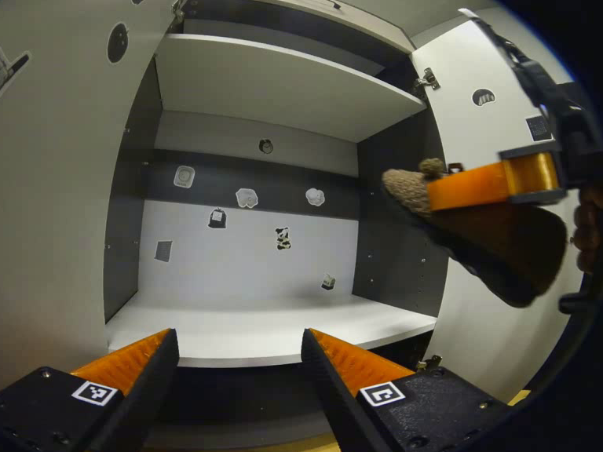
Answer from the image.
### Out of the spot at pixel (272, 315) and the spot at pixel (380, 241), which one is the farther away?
The spot at pixel (380, 241)

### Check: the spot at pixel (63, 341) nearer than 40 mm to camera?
No

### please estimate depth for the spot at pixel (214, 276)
467 mm

